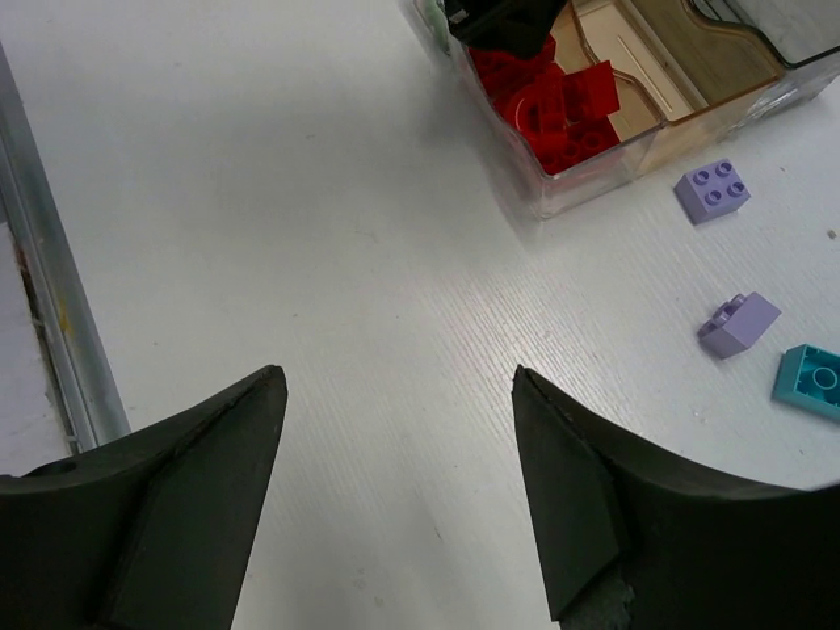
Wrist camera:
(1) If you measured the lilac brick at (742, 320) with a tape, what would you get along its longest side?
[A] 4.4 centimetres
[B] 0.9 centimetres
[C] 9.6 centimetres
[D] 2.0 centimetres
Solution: A
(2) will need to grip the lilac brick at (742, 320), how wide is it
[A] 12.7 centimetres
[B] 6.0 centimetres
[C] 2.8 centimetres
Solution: C
